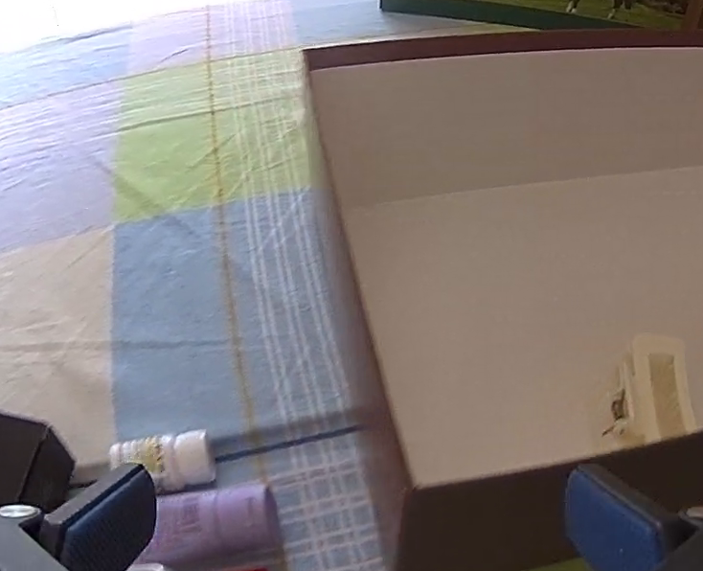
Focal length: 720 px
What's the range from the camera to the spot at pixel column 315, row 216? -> approximately 44.0 cm
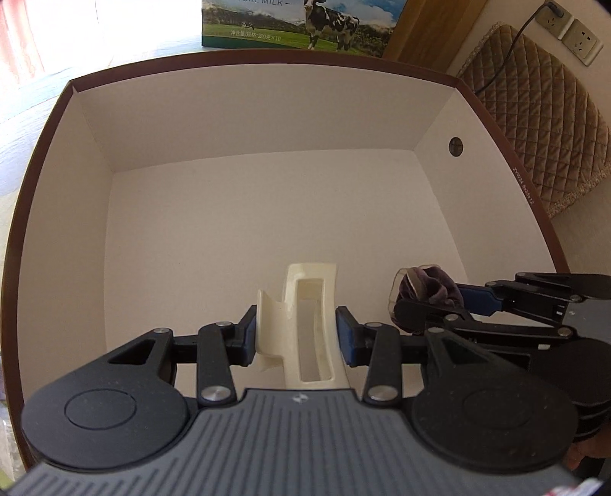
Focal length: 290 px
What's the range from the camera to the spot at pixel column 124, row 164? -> approximately 22.2 cm
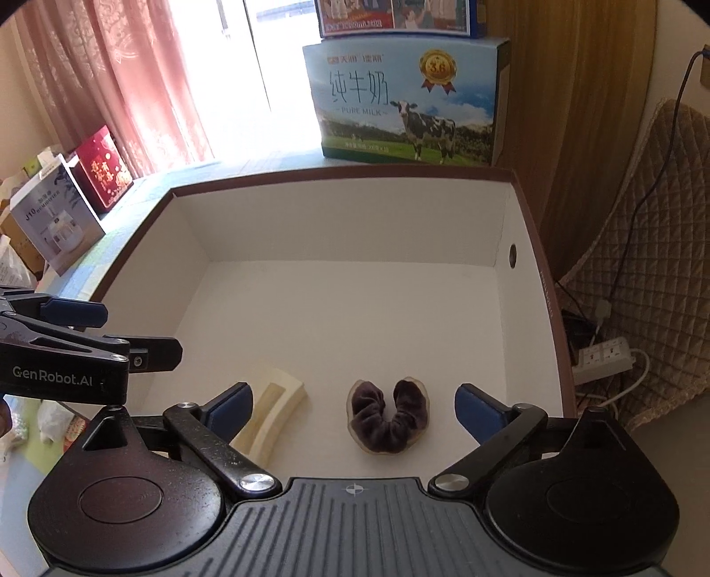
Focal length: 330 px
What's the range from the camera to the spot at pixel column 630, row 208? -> approximately 45.6 cm
